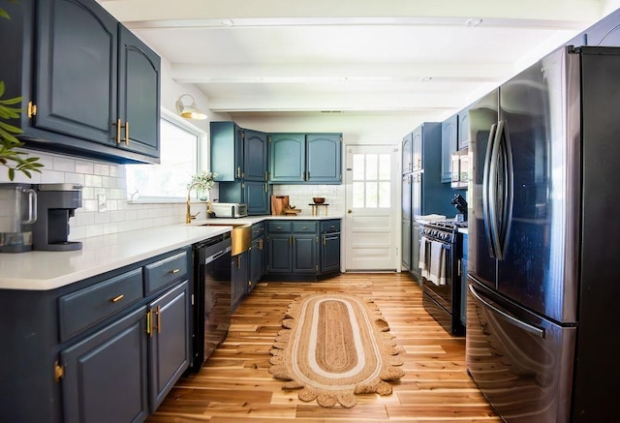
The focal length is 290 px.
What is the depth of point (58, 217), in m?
1.380
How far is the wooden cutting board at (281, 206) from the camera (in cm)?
460.9
